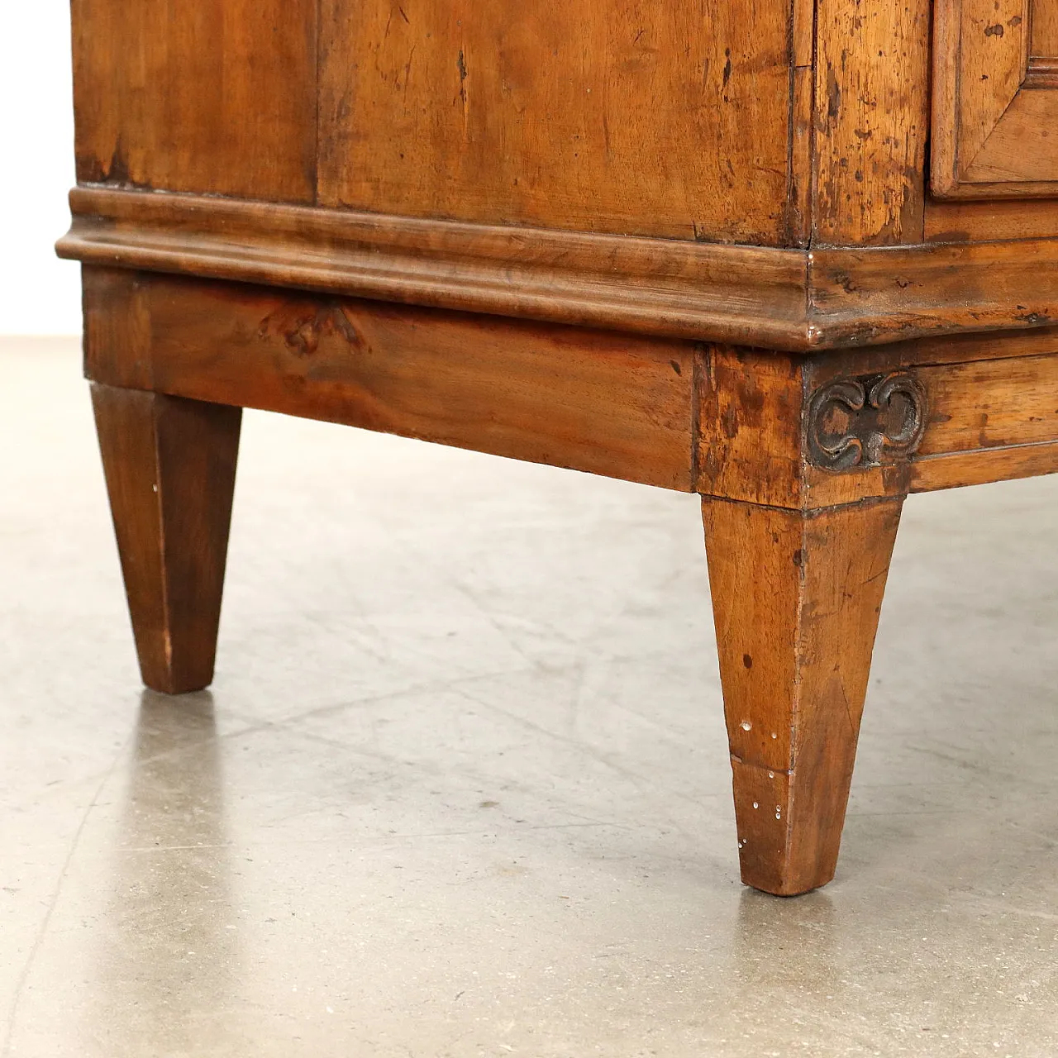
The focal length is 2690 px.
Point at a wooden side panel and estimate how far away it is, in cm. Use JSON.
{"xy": [407, 370], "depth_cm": 146.2}
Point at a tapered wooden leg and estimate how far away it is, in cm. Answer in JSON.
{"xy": [794, 672], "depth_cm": 129.6}
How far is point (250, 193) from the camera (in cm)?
153.4
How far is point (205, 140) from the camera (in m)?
1.56
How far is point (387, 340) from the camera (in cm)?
147.1
